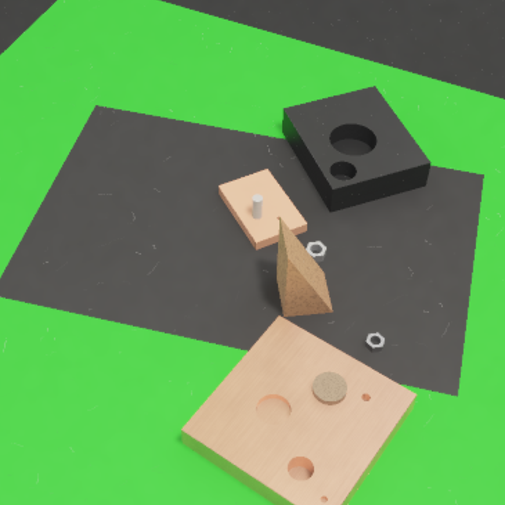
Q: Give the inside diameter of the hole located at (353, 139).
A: 5.2 cm.
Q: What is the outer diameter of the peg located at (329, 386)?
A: 3.1 cm.
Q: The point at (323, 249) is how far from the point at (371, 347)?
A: 12.6 cm.
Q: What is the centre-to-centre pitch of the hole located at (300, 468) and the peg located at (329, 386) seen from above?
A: 8.1 cm.
